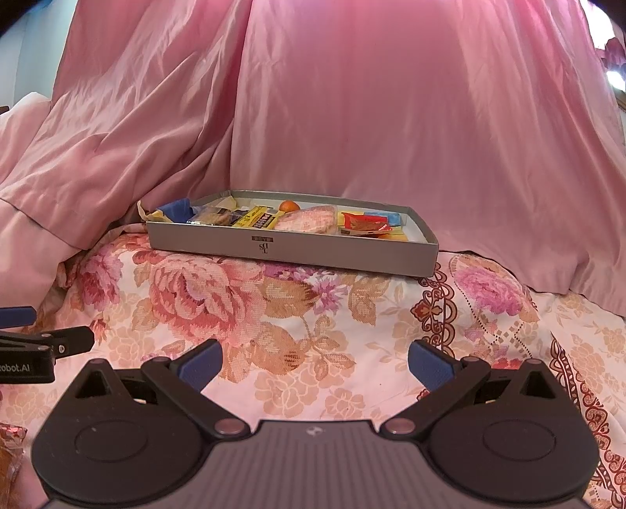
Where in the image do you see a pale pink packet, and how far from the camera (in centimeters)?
(309, 221), 32.4 centimeters

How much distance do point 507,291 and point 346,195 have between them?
0.337 m

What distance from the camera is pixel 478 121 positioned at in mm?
447

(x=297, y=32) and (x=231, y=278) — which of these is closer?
(x=231, y=278)

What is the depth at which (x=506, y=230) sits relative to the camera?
47.1 centimetres

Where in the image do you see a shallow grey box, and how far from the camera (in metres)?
(290, 251), 0.294 metres

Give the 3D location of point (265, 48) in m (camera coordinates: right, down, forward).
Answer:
(-0.089, -0.387, 0.383)

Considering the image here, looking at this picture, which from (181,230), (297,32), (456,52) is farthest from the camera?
(456,52)

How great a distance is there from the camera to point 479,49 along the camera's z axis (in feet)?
1.216

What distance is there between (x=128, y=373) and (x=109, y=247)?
14.06 inches

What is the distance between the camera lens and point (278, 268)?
306 millimetres

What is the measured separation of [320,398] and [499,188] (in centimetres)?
50.0

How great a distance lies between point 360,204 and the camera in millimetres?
505

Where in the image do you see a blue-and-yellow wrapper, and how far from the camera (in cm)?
(176, 210), 37.5 cm

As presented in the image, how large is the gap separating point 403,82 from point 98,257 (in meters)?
0.583

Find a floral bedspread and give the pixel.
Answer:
(274, 313)

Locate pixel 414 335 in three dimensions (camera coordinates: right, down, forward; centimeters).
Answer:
(9.9, 6.3, 28.1)

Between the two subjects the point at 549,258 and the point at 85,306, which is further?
the point at 549,258

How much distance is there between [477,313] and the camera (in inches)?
10.70

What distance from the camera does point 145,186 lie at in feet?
1.266

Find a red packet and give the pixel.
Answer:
(364, 226)

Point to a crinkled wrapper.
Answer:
(10, 450)

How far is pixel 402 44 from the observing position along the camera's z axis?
405 mm
